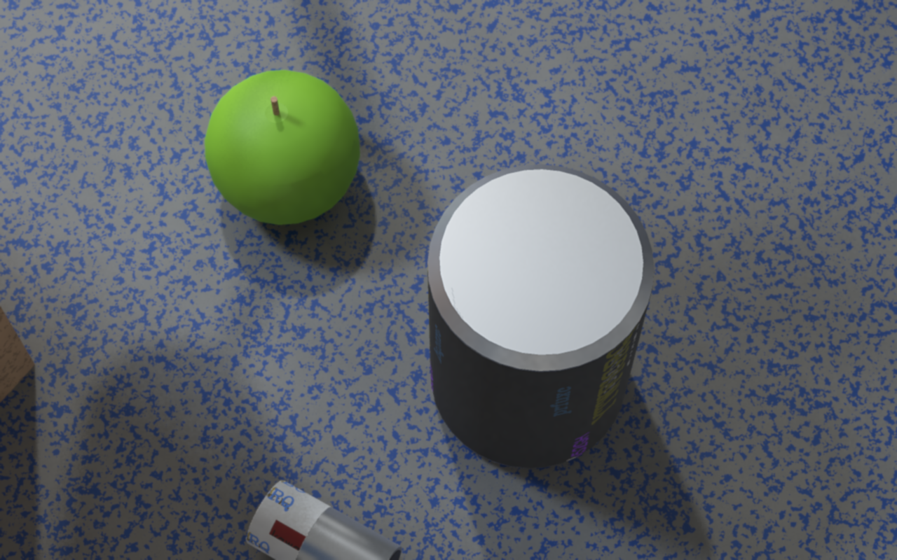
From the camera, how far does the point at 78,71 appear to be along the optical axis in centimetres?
73.7

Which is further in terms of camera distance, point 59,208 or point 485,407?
point 59,208

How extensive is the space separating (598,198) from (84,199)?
23.0 cm

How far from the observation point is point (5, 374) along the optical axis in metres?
0.669

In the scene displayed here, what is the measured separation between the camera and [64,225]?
0.709 meters

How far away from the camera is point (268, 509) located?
63.5 centimetres

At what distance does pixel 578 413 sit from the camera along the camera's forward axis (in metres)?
0.617

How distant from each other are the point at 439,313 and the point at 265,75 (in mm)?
149

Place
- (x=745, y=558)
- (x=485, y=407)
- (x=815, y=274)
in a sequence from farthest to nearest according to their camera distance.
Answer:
(x=815, y=274), (x=745, y=558), (x=485, y=407)

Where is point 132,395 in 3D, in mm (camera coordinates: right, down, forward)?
(-120, 44, 680)

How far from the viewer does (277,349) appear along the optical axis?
27.07 inches

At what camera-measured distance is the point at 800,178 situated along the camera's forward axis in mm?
717

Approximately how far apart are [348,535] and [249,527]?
3.6cm

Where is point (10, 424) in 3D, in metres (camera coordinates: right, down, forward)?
(-0.165, 0.054, 0.675)

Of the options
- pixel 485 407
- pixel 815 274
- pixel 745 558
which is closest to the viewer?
pixel 485 407

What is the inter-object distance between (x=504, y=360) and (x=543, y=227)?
48mm

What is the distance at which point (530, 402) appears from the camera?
0.598m

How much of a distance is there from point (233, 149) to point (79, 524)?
0.150m

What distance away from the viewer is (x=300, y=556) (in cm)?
63.2

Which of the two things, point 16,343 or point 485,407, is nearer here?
point 485,407

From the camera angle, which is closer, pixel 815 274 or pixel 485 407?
pixel 485 407

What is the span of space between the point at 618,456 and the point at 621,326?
0.109 m

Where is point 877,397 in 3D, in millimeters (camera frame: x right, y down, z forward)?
(162, 44, 680)
